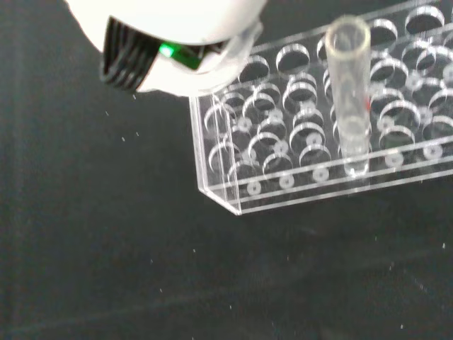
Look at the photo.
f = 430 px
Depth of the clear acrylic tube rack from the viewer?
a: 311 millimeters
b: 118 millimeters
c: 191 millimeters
a
